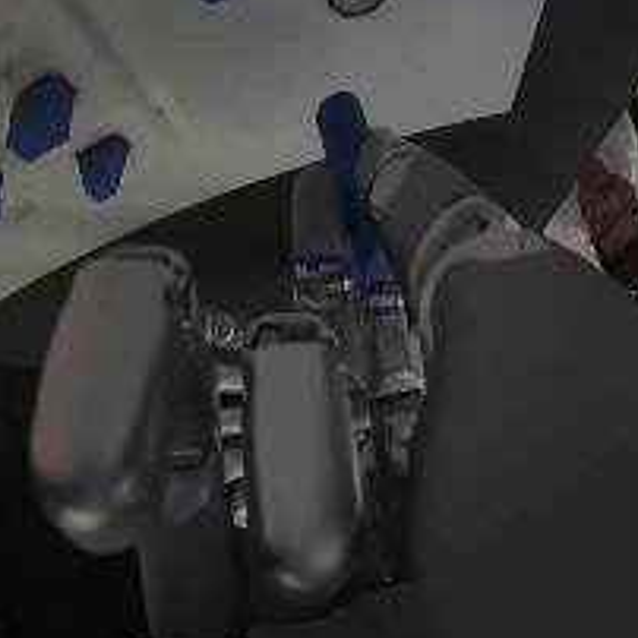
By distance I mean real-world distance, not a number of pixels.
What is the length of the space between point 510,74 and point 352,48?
0.09 meters

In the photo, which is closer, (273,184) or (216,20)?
(216,20)

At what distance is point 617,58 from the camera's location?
0.18 metres

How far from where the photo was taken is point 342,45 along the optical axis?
6.33 inches

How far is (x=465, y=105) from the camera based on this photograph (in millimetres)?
212

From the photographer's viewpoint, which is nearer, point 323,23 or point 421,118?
point 323,23

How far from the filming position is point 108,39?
13.7 centimetres

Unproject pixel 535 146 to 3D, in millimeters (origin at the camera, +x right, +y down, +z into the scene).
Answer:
(149, -101, 265)

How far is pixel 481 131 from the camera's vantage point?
0.24m

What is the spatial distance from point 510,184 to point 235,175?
21.9 centimetres

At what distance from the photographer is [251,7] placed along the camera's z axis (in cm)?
13.7

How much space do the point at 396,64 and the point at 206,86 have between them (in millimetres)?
81

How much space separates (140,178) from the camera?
213 millimetres

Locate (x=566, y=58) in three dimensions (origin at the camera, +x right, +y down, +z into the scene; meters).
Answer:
(0.124, -0.115, 0.183)

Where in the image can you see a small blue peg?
[364, 210]

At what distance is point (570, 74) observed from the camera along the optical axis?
19.5 cm

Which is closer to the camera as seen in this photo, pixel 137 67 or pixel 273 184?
pixel 137 67

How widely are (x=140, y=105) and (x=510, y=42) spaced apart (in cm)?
16.5
